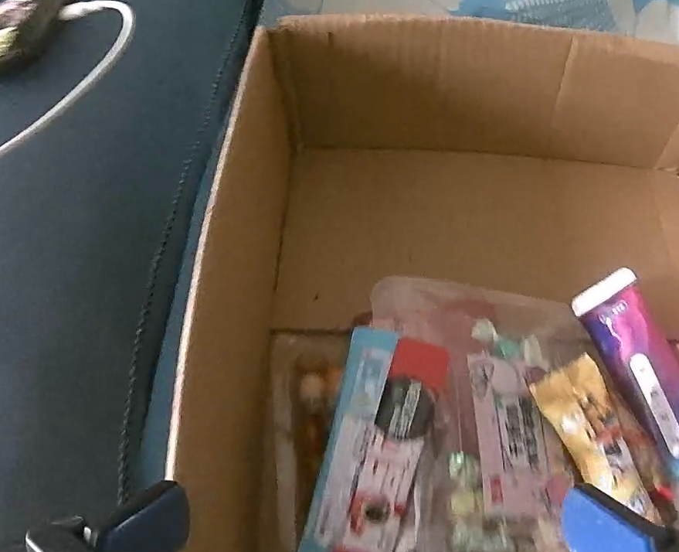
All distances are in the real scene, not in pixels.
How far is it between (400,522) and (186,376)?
10.6 centimetres

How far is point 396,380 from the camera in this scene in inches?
9.65

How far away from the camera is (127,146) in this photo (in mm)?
298

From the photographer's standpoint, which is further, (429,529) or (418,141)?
(418,141)

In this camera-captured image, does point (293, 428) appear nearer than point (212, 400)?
No

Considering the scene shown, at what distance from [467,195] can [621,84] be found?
11.8cm

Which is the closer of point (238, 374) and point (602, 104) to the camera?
point (238, 374)

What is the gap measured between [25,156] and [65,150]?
0.02 m

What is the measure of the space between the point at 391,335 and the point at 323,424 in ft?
0.17

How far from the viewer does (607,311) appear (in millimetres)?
284

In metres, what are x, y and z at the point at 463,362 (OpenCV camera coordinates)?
(0.057, 0.039, 0.257)

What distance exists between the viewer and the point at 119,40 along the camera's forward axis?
24.1 centimetres

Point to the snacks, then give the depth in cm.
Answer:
(520, 428), 24.3 cm

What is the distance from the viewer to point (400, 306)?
0.27 meters

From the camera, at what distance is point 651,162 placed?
345 millimetres

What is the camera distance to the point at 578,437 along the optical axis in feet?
0.77

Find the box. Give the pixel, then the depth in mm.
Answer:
[473, 87], 319 mm

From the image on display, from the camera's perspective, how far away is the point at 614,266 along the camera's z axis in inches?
12.39

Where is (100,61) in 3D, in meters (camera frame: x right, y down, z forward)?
(-0.120, -0.110, 0.260)
